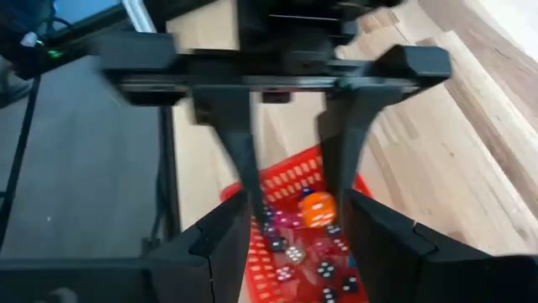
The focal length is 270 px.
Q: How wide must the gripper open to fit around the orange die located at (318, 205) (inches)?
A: about 0.8 inches
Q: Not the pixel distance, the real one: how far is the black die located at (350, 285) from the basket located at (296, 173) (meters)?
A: about 0.104 meters
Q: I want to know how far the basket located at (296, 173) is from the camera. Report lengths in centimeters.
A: about 25.4 centimeters
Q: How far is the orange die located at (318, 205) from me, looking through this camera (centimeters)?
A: about 15.5 centimeters
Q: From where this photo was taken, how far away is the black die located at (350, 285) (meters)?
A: about 0.225 meters
